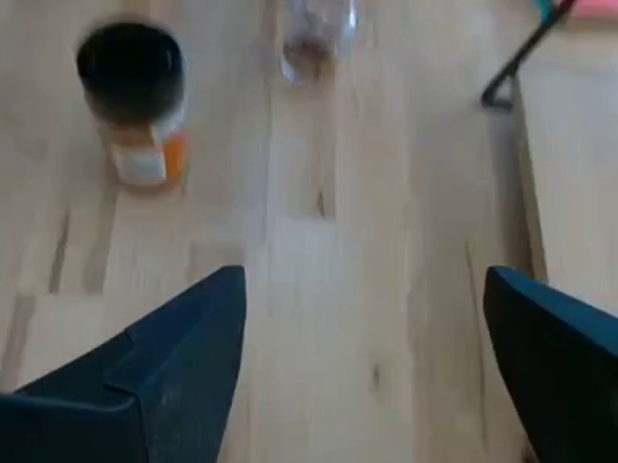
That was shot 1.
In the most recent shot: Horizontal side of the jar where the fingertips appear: right
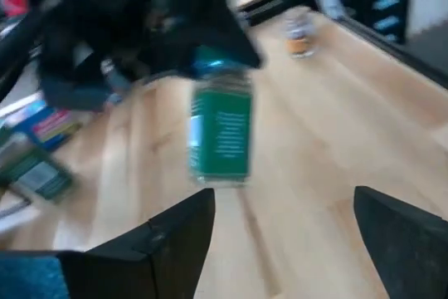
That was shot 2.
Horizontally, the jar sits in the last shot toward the right.
